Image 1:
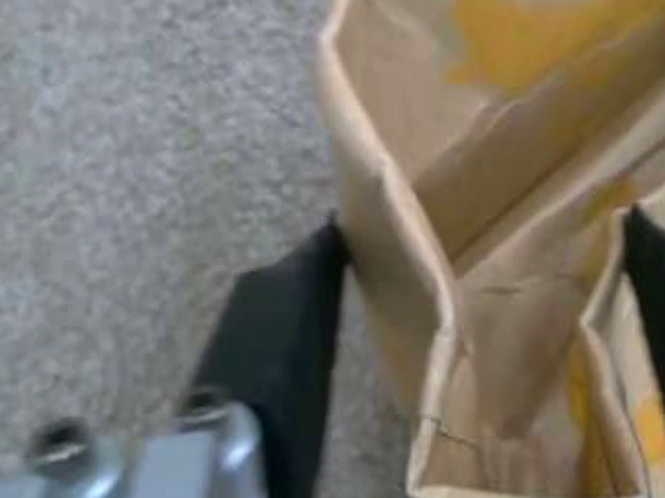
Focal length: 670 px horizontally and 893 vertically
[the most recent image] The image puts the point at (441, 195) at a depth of 14.5 cm.
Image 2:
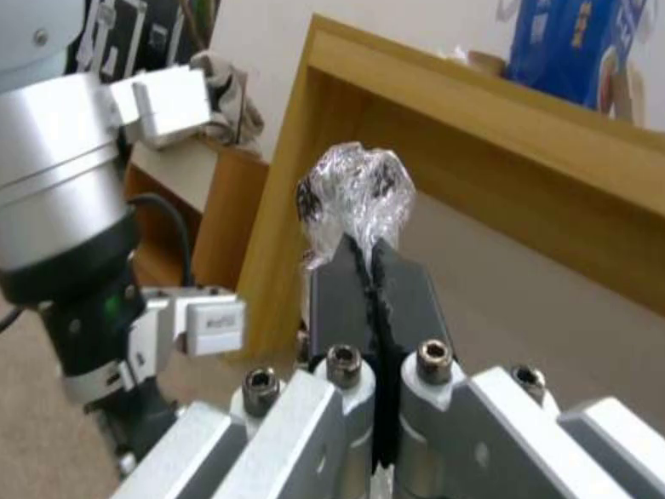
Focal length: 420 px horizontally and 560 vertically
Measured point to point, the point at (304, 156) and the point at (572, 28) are 70.5 cm apart.
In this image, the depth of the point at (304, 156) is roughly 124.6 cm.
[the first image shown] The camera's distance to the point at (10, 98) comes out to 20.7 cm.
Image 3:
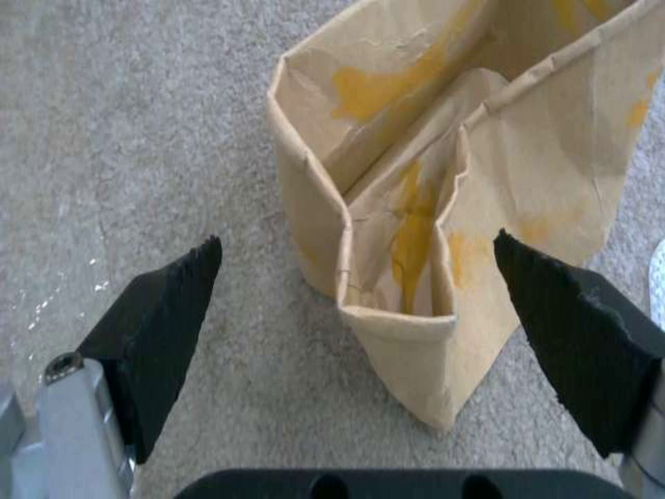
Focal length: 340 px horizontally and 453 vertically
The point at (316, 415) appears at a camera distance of 15.6 cm.
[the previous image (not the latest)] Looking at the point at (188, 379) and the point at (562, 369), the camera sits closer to the point at (188, 379).
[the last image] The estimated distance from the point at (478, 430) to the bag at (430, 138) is 10.8 cm.
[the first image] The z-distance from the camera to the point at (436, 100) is 13.1 cm.
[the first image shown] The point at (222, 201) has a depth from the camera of 19.0 cm.
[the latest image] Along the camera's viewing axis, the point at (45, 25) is 20.0 cm out.
